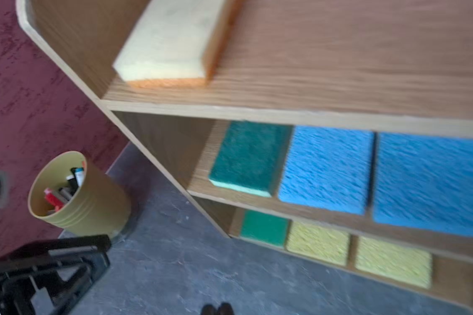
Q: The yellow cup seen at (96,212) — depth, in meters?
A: ~0.472 meters
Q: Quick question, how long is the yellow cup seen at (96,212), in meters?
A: ~0.171 meters
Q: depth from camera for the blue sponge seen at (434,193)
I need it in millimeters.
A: ~224 millimeters
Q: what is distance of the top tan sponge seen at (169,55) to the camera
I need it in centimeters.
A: ~17.4 centimeters
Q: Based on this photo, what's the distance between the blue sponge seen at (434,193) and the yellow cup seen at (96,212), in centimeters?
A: ~44.9 centimeters
